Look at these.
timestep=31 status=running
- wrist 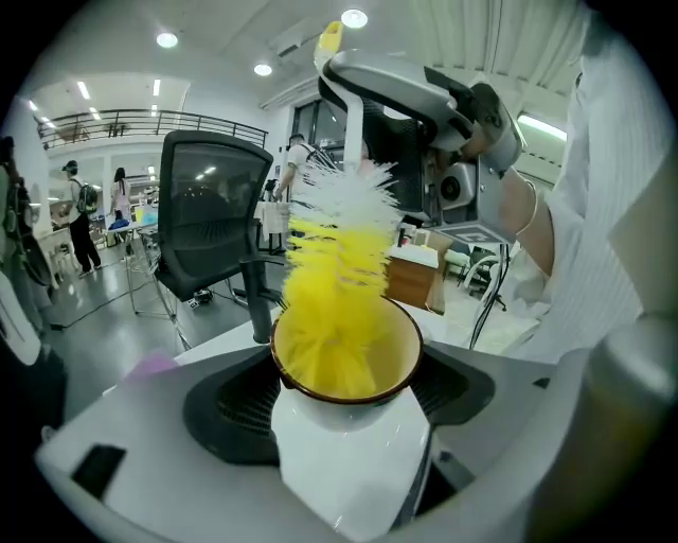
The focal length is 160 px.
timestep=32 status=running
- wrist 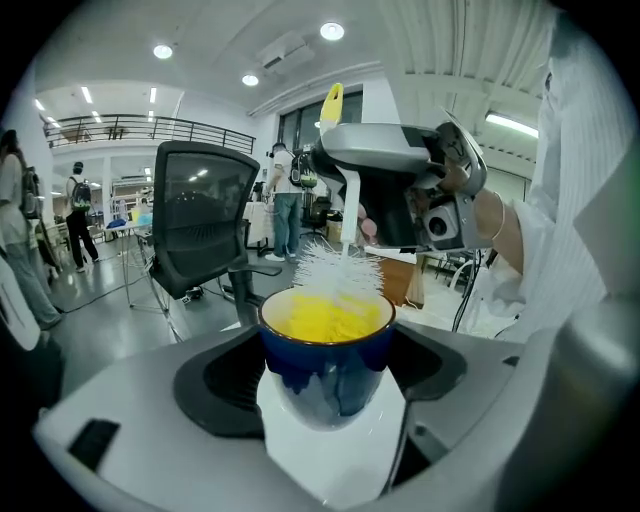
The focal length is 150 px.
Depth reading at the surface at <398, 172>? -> about 3.9 inches
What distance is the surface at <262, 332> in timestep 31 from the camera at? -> about 11.1 inches
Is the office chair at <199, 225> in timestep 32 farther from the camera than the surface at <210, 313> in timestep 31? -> nope
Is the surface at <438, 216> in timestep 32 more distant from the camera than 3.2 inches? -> yep
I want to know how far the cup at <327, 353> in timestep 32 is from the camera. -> about 2.4 inches
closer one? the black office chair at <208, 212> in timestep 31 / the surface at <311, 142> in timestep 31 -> the black office chair at <208, 212> in timestep 31
